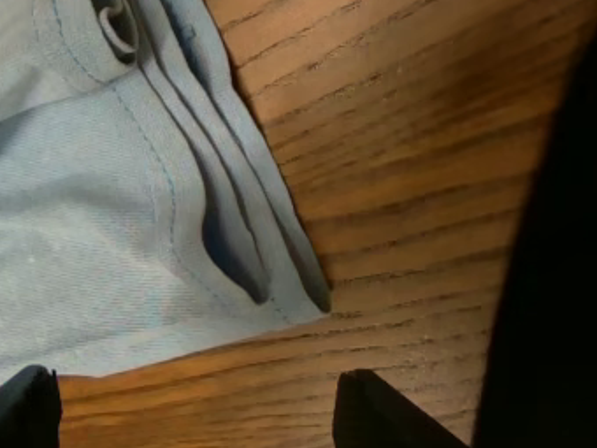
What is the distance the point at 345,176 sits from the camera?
0.150m

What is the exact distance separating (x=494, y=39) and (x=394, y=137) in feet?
0.100

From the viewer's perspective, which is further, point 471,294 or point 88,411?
point 88,411

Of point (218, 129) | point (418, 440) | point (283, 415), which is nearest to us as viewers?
point (418, 440)

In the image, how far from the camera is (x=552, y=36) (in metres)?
0.132

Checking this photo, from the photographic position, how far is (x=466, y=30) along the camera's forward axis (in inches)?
5.27

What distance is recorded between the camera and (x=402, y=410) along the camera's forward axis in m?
0.080

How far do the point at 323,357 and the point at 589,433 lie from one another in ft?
0.218

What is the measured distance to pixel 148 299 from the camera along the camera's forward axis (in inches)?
6.46

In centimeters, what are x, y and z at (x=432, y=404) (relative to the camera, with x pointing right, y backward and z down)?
(3.5, -16.7, 4.9)

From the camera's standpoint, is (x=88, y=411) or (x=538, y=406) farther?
(x=88, y=411)

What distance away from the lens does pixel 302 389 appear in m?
0.173

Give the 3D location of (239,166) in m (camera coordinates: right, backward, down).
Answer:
(-0.016, -0.151, -0.015)

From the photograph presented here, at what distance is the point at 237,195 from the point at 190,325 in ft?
0.142

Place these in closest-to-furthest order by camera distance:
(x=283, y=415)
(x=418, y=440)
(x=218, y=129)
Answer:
(x=418, y=440), (x=218, y=129), (x=283, y=415)

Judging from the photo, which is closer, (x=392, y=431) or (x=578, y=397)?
(x=392, y=431)

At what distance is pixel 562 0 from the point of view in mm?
129

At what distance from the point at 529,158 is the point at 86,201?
0.113 metres

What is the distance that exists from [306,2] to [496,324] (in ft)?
0.305

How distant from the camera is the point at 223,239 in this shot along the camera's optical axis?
0.157 metres

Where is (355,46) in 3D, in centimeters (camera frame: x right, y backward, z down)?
(1.3, -13.9, -4.3)

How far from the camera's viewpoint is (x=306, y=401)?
0.573ft

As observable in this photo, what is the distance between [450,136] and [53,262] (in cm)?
11.6
